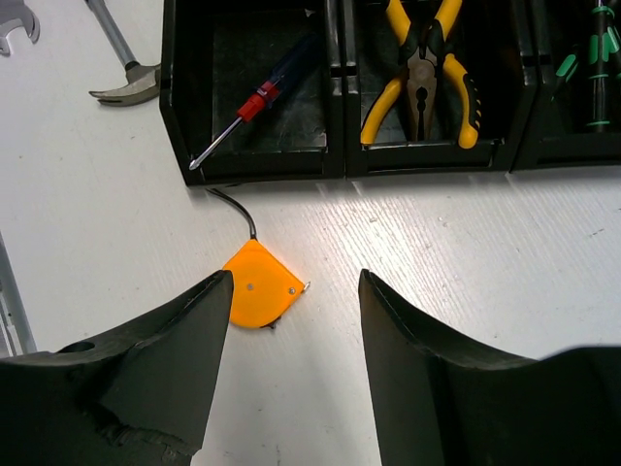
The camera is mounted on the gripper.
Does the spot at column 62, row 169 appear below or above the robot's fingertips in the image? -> above
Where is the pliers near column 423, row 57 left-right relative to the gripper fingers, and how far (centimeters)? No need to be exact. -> 9 cm right
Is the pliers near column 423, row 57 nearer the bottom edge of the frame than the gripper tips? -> no
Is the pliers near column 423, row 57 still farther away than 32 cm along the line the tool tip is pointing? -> no
